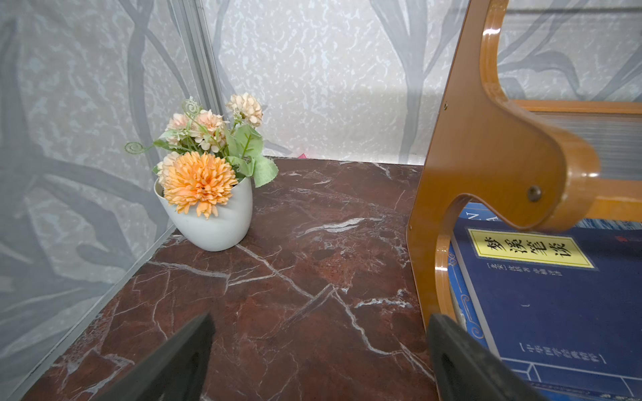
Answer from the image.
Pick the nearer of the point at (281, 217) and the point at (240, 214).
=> The point at (240, 214) is the nearer one.
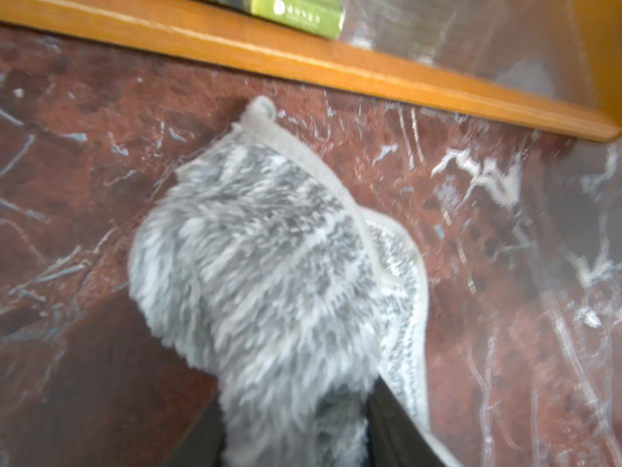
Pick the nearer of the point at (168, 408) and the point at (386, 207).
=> The point at (168, 408) is the nearer one.
